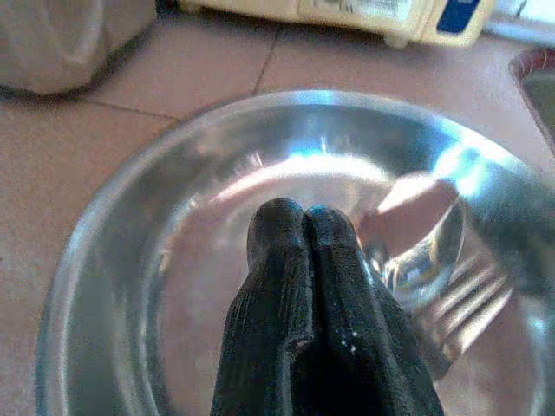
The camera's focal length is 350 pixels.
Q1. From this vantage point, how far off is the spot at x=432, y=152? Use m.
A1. roughly 0.156 metres

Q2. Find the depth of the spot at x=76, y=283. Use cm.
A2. roughly 10.8 centimetres

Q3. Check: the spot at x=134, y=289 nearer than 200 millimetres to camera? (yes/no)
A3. yes

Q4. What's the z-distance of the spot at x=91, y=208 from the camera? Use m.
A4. roughly 0.126 metres

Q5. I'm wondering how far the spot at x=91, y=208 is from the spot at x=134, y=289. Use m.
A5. roughly 0.034 metres

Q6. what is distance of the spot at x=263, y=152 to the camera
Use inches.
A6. roughly 6.4 inches

